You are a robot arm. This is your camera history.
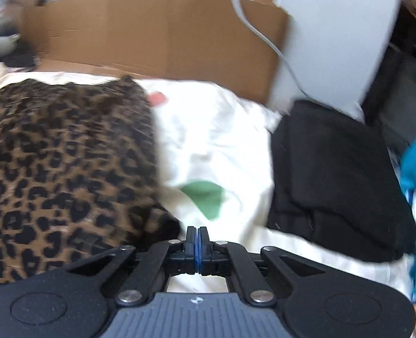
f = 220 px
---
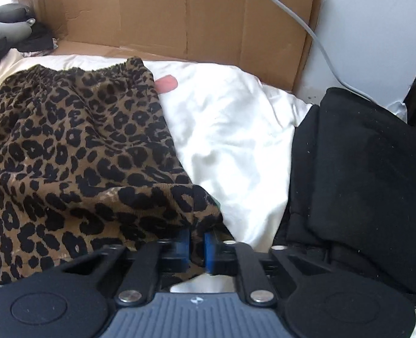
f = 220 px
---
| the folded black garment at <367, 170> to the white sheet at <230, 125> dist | 171 mm |
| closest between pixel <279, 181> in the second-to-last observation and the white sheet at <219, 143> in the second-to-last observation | pixel <279, 181> in the second-to-last observation |
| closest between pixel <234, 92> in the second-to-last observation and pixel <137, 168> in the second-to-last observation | pixel <137, 168> in the second-to-last observation |
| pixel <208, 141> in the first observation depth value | 315 mm |
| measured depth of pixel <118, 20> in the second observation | 439 mm |
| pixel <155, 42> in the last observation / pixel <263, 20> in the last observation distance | 253 mm |
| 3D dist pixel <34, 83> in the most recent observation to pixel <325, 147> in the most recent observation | 473 mm |
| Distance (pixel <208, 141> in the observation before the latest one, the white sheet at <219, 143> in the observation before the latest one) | 16 mm |
